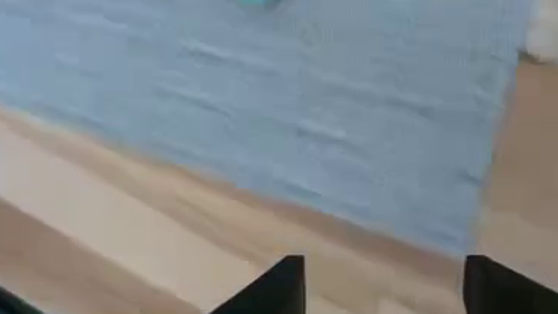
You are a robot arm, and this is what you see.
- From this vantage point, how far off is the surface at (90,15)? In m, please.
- About 0.204 meters from the camera.
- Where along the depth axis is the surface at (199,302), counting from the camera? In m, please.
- 0.210 meters from the camera.
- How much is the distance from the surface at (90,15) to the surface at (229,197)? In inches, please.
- Somewhere around 3.5 inches.
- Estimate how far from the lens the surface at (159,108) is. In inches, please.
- That's 7.8 inches.
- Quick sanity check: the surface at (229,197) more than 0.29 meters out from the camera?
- no
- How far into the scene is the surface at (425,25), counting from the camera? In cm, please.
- The surface at (425,25) sits about 13.9 centimeters away.
